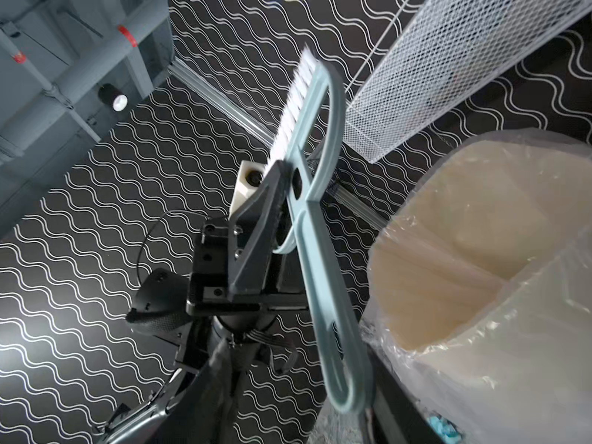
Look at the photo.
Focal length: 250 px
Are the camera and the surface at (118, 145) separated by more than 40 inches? no
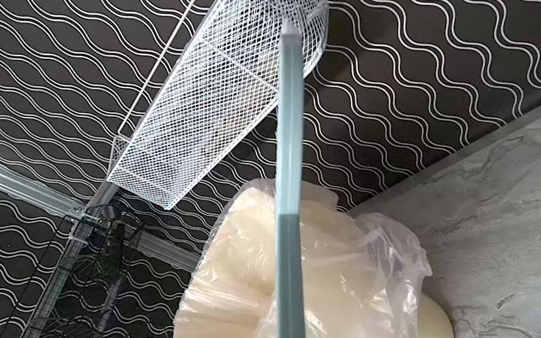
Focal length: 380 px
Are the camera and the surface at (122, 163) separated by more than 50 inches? no
